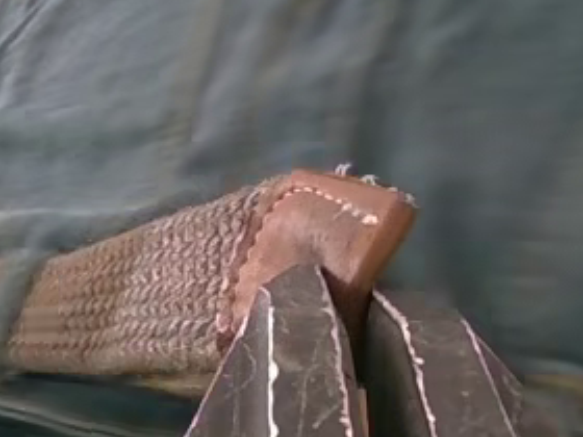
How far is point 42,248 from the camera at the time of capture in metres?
0.265

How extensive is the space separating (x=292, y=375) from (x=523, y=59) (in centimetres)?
17.1

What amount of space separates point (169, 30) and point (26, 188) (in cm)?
8.3

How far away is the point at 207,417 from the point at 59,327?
0.137 metres

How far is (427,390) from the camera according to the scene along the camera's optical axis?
0.232ft

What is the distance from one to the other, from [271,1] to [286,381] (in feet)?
0.791

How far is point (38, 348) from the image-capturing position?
20.5 cm

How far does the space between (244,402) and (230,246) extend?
7.5cm

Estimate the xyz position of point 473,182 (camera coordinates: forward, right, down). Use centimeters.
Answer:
(20.7, 4.6, -0.9)

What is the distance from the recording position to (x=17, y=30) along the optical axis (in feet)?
1.275

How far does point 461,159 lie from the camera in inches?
8.38

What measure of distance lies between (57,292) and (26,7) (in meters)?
0.237

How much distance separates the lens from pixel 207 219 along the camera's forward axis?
0.515ft

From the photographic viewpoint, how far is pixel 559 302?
0.582 feet

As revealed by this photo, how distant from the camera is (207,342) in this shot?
140 millimetres

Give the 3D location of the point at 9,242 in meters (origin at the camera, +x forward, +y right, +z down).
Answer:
(0.278, -0.096, 0.008)

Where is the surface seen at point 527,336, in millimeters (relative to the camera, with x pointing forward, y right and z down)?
(176, 51, 25)

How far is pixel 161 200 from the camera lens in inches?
9.93
